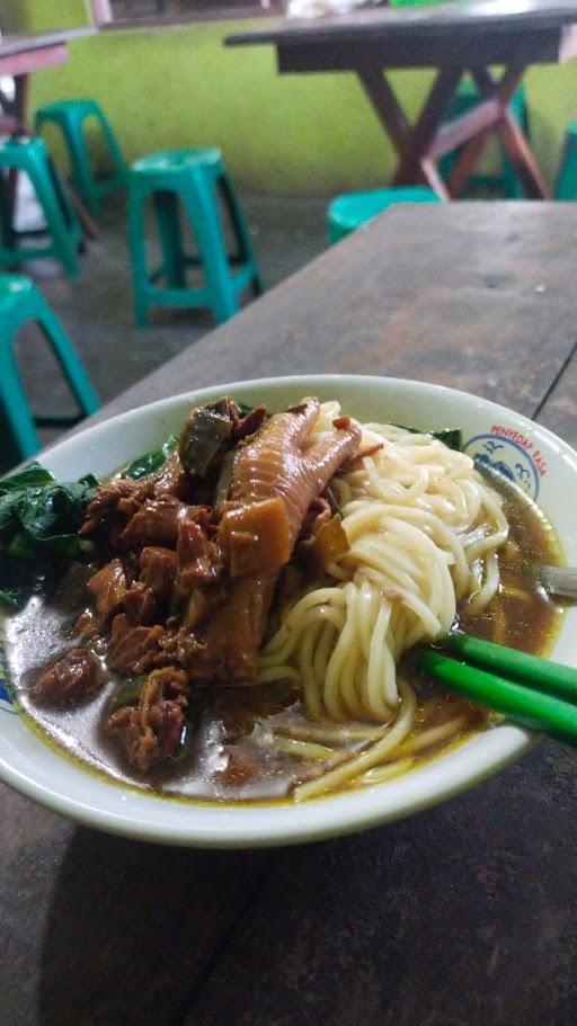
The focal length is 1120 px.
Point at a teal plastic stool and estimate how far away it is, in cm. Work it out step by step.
Pixel: (205, 225)
Endpoints: (171, 153), (219, 322)
Span in the image = sqrt((219 - 171)^2 + (322 - 153)^2) = 176 px
Physical span: about 45.2 cm
Depth = focal length * physical span / span in the image = 1120 * 45.2 / 176 = 287.6 cm
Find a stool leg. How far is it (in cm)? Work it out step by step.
Pixel: (213, 252)
Endpoints: (197, 180), (227, 320)
Span in the image = sqrt((227 - 197)^2 + (320 - 180)^2) = 143 px
Physical span: about 36.0 cm
Depth = focal length * physical span / span in the image = 1120 * 36.0 / 143 = 282.0 cm
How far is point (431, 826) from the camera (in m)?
1.027
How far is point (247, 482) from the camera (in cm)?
107.9
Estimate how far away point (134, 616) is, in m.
1.093
